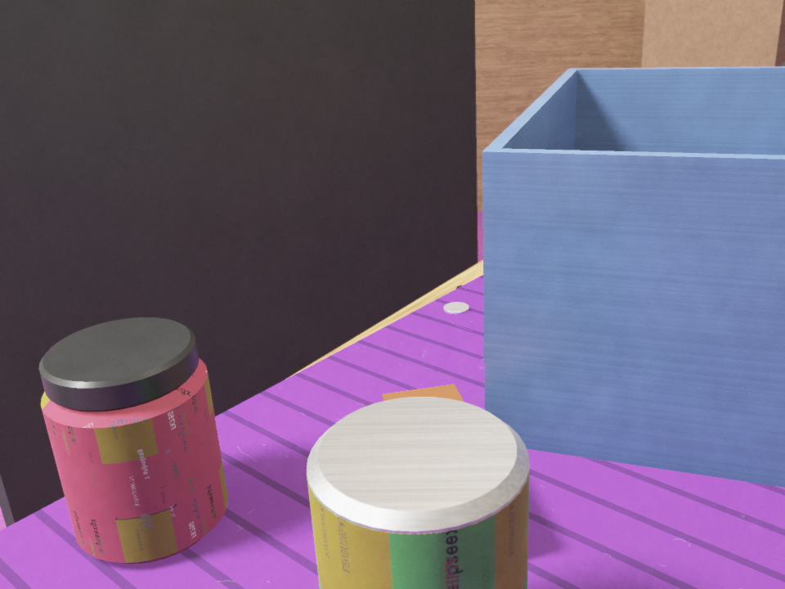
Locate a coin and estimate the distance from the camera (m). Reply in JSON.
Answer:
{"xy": [456, 307], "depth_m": 0.628}

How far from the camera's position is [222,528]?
1.305 feet

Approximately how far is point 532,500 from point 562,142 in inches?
11.57

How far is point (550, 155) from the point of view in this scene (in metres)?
0.38

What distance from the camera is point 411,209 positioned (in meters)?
1.07

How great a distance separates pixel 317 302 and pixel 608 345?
578 millimetres

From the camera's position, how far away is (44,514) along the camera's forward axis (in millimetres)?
416

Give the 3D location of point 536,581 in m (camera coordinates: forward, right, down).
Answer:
(0.353, 0.065, 0.128)

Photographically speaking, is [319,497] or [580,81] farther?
[580,81]

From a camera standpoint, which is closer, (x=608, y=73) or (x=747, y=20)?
(x=608, y=73)

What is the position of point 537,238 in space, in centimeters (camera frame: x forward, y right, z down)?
(39.7, 7.3, -2.8)

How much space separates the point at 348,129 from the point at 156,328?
59.0 centimetres

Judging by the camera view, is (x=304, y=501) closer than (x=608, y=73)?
Yes

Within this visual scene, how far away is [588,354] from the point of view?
1.353 feet

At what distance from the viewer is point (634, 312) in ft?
1.30

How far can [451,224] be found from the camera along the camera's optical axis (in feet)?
3.80

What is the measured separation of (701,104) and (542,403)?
321mm

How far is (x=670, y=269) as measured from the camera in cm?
38.1
